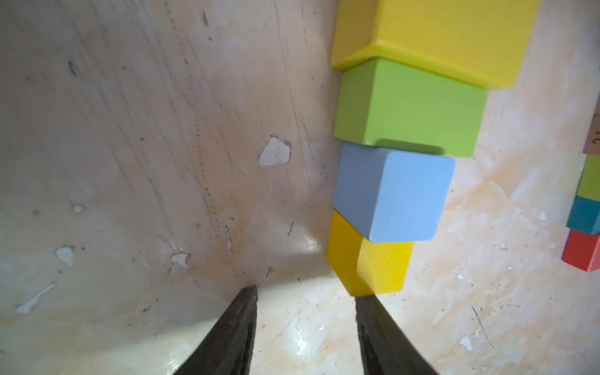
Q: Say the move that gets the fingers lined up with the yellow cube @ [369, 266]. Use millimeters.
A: 26 millimetres to the right and 24 millimetres up
